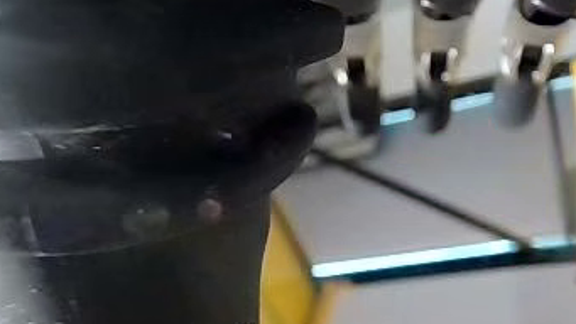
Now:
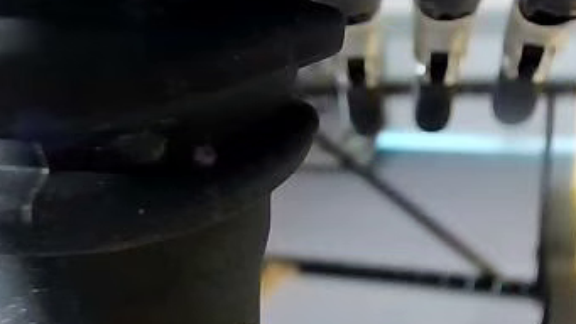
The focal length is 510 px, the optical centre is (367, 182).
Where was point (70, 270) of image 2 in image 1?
on the gripper
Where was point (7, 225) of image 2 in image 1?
on the gripper
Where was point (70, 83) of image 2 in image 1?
on the gripper
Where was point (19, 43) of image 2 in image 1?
on the gripper
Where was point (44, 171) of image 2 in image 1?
on the gripper
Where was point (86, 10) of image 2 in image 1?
on the gripper
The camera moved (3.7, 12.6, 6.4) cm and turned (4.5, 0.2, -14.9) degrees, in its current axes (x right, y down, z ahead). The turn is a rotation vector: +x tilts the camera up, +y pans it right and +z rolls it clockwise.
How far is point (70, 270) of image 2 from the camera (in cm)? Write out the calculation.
In image 1: it moves with the camera, so can't triangulate
Estimated depth ≈ 6.1 cm
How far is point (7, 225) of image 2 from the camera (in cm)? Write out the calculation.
In image 1: it moves with the camera, so can't triangulate
Estimated depth ≈ 5.3 cm
